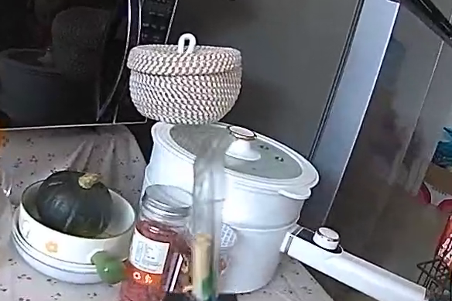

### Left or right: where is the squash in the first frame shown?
Left

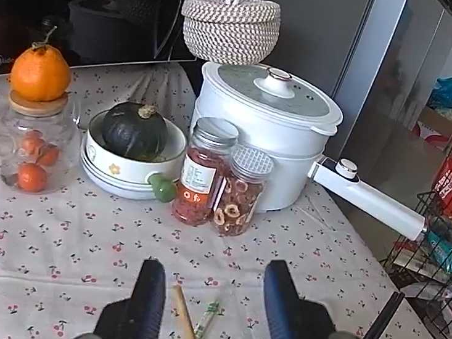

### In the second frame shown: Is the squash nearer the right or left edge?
Left

